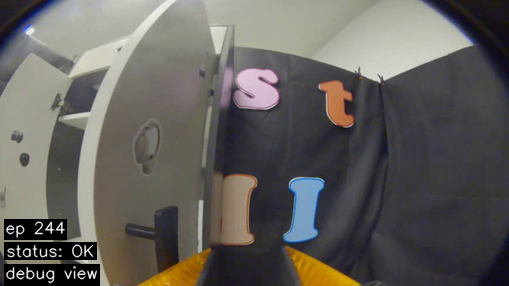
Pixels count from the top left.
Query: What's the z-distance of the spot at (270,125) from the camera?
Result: 76.6 centimeters
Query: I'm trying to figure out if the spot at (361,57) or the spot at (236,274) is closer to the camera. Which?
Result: the spot at (236,274)
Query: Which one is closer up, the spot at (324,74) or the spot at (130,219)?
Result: the spot at (130,219)
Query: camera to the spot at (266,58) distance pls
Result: 85.5 centimeters
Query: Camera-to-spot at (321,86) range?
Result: 86.4 centimeters
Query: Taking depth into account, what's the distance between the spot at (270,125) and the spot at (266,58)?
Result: 41.4 centimeters
